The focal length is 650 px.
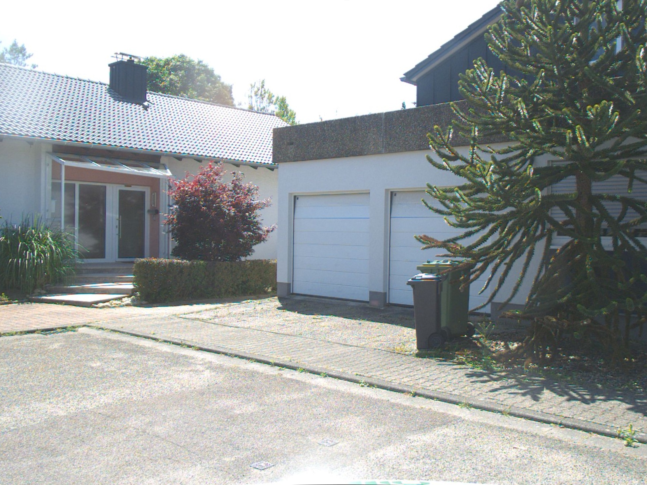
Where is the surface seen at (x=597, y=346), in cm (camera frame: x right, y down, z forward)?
(359, 130, 843)

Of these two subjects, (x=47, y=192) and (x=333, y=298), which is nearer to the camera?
(x=333, y=298)

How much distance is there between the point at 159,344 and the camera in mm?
9364

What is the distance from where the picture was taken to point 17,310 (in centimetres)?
1284

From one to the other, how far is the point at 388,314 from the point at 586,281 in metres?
4.06

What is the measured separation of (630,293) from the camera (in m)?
8.10

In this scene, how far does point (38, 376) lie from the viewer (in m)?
7.14

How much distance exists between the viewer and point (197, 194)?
53.5 ft

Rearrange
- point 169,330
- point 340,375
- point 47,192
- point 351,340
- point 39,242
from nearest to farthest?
point 340,375 < point 351,340 < point 169,330 < point 39,242 < point 47,192

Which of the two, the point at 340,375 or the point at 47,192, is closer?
the point at 340,375

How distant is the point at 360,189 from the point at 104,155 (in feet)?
27.6

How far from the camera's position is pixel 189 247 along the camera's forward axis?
17.4m

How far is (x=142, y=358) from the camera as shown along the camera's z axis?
8316 mm

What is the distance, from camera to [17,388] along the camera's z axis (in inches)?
260

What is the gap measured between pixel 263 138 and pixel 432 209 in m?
13.5

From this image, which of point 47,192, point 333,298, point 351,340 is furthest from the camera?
point 47,192

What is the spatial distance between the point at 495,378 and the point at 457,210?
2952mm

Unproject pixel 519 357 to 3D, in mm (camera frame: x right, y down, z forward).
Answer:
(2463, 1378, 8122)

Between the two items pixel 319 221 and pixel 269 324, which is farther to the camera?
pixel 319 221

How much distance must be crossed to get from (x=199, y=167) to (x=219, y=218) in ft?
13.4

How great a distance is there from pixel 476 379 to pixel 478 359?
1315mm

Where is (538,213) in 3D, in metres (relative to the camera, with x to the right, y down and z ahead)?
(2.76, -0.35, 8.32)

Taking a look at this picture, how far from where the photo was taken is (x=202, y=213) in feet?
54.6
